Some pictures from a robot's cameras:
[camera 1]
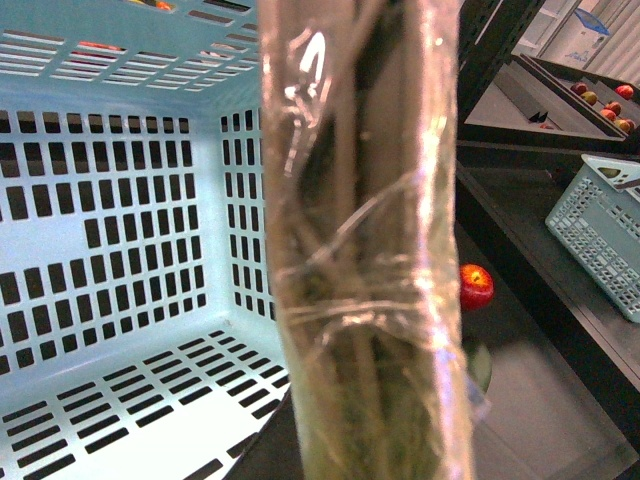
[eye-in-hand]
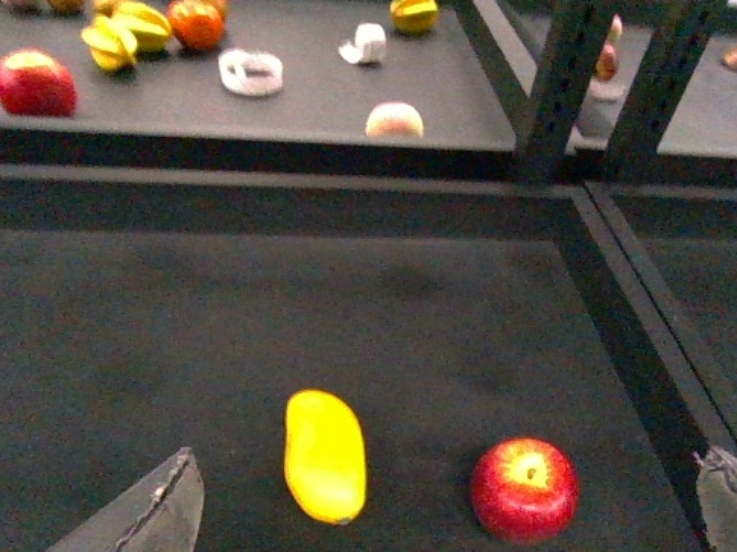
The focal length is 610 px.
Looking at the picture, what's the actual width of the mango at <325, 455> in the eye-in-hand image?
Approximately 6.4 cm
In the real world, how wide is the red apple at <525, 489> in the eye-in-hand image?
Approximately 8.0 cm
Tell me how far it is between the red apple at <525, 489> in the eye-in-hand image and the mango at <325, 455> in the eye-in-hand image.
Approximately 15.0 cm
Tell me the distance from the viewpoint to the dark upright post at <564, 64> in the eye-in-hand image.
Approximately 63.6 cm
